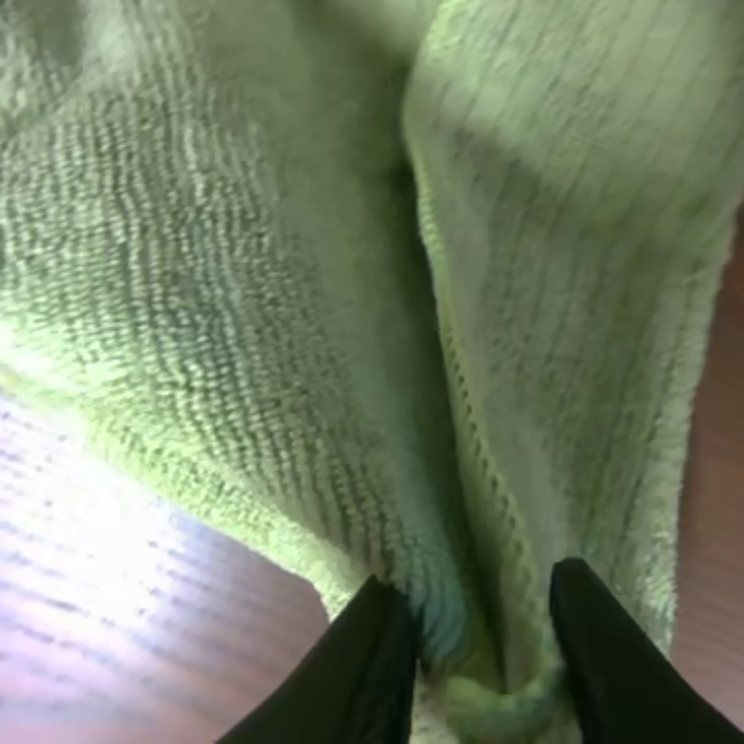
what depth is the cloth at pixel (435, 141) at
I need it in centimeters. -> 13.2
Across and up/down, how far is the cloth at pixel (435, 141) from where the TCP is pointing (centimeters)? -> 0.8 to the left and 5.7 up
